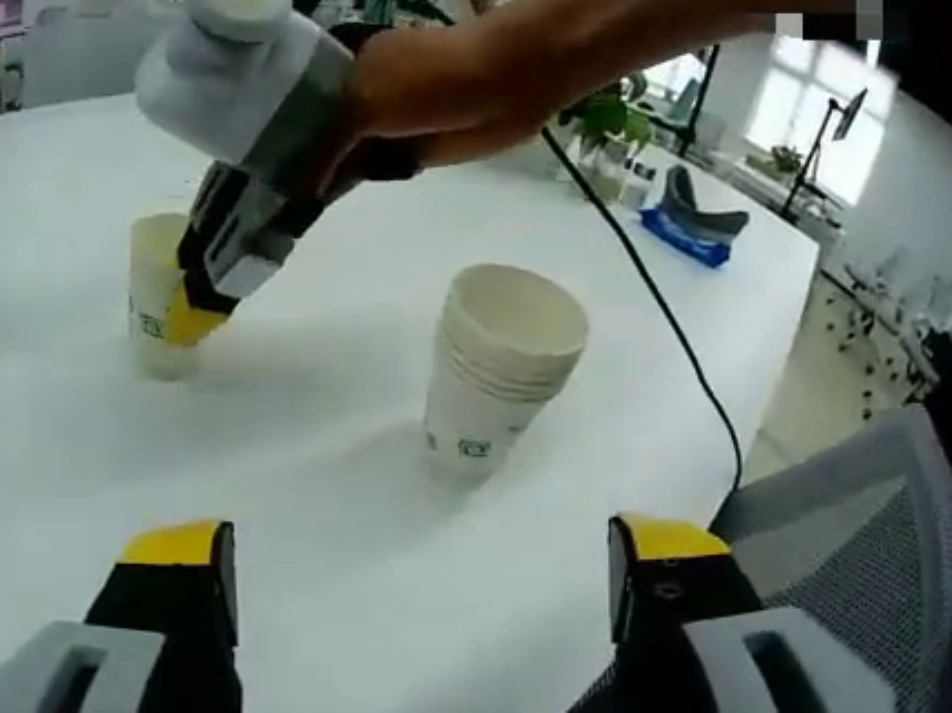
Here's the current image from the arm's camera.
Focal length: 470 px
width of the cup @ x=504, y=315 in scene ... 62 mm
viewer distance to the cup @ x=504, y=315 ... 257 mm
